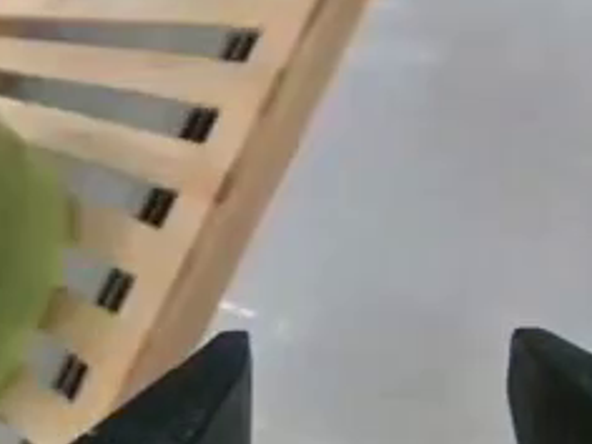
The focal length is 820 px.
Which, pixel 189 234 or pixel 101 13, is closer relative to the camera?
pixel 189 234

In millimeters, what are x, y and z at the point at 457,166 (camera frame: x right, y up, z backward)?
(83, 28, -415)

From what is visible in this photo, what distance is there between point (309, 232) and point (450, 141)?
9.6cm

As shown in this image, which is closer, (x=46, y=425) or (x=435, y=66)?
(x=46, y=425)

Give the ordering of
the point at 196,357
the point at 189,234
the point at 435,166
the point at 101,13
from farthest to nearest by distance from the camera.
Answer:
the point at 435,166 → the point at 101,13 → the point at 189,234 → the point at 196,357

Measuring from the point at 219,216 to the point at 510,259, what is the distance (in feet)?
0.607

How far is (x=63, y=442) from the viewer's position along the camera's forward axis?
0.712 ft

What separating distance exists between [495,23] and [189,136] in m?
0.250

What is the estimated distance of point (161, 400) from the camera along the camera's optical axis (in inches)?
3.26

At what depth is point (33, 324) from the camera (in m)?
0.251

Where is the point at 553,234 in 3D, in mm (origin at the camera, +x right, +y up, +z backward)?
(115, -6, -362)

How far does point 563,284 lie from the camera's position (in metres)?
0.348

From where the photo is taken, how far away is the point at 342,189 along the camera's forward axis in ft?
1.523

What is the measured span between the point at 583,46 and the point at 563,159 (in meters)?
0.063

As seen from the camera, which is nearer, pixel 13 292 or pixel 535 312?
pixel 13 292

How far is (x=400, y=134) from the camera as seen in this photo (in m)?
0.453

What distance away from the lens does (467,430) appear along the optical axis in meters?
0.347

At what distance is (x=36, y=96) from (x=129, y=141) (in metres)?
0.085

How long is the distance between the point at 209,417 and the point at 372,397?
12.55 inches

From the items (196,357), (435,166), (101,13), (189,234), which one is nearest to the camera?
(196,357)

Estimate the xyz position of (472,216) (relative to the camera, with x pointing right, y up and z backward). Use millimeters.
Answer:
(86, 2, -394)

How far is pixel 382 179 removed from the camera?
0.446 meters

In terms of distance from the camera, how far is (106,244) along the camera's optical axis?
0.248 meters
